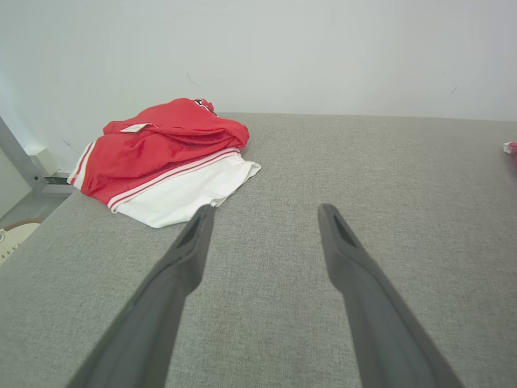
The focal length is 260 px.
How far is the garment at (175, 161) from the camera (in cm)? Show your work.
Physical span: about 21.4 cm
Opposite edges: (85, 194), (248, 135)
Apparent span = sqrt((248 - 85)^2 + (194 - 135)^2) = 173 px
Depth = focal length * physical span / apparent span = 260 * 21.4 / 173 = 32.2 cm
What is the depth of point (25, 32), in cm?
60.6
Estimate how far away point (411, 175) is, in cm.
28.6
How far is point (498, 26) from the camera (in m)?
0.452
